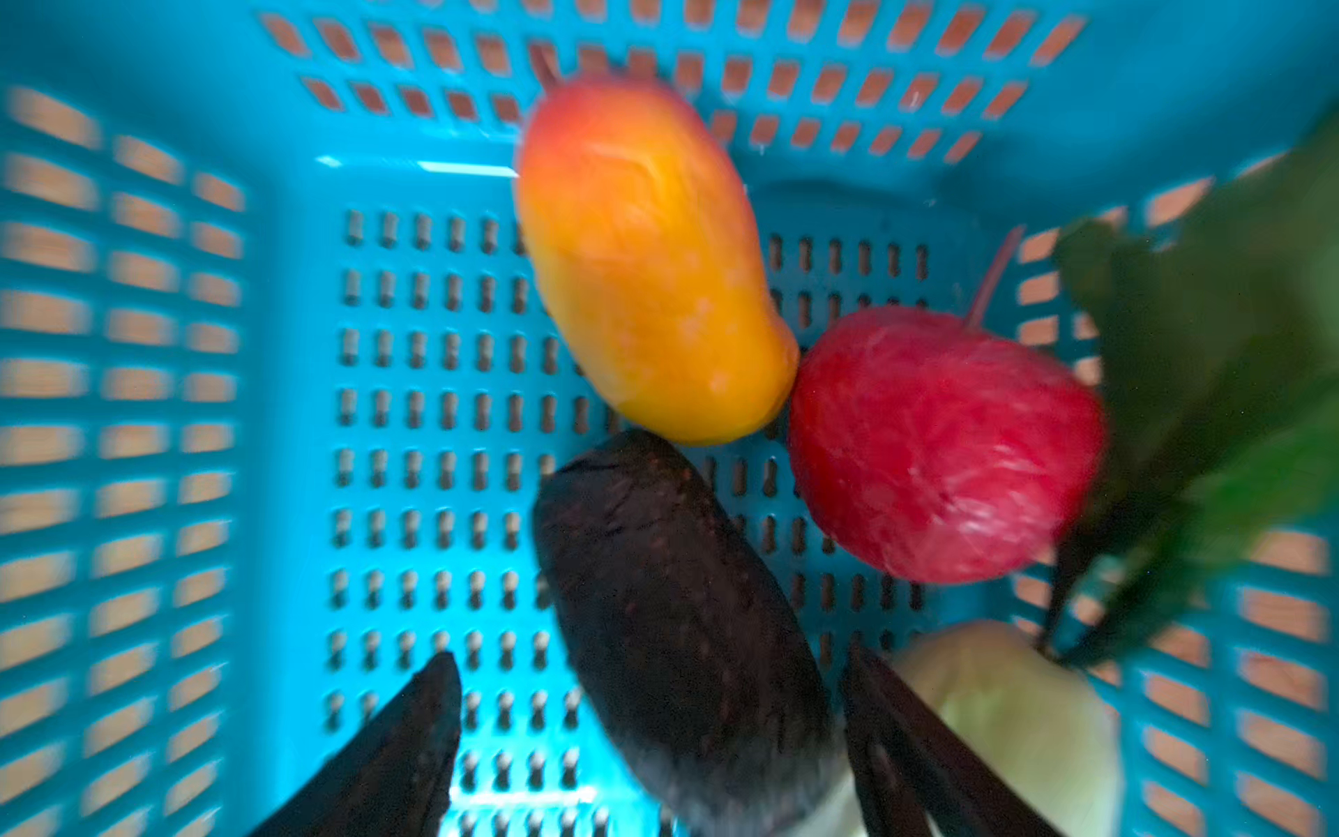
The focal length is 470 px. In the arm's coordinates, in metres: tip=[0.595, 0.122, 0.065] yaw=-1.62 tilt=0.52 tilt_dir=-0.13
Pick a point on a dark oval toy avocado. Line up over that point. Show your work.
Dark oval toy avocado: at (674, 593)
Going straight down, the gripper lands at: (647, 671)
Offset right in the picture ≈ 0.004 m
Offset up in the picture ≈ 0.016 m
Picture right, in the arm's axes = (cos(yaw), sin(yaw)) = (cos(-1.62), sin(-1.62)) = (-0.049, -0.999)
Picture up, in the arm's axes = (-sin(yaw), cos(yaw)) = (0.999, -0.049)
Move = offset right * picture right + offset up * picture up = 0.004 * (-0.049, -0.999) + 0.016 * (0.999, -0.049) = (0.016, -0.005) m
Target = tip + move = (0.595, 0.122) + (0.016, -0.005) = (0.611, 0.117) m
Distance to move = sqrt(0.016^2 + (-0.005)^2) = 0.017 m
Lined up before moving (within 0.02 m)? 0.017 < 0.02, so yes
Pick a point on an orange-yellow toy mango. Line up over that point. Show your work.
Orange-yellow toy mango: at (646, 267)
Going straight down, the gripper lands at: (647, 671)
Offset right in the picture ≈ -0.002 m
Offset up in the picture ≈ 0.073 m
Picture right, in the arm's axes = (cos(yaw), sin(yaw)) = (cos(-1.62), sin(-1.62)) = (-0.049, -0.999)
Picture up, in the arm's axes = (-sin(yaw), cos(yaw)) = (0.999, -0.049)
Move = offset right * picture right + offset up * picture up = -0.002 * (-0.049, -0.999) + 0.073 * (0.999, -0.049) = (0.073, -0.002) m
Target = tip + move = (0.595, 0.122) + (0.073, -0.002) = (0.668, 0.120) m
Distance to move = sqrt(0.073^2 + (-0.002)^2) = 0.073 m
Lined up before moving (within 0.02 m)? 0.073 >= 0.02, so no
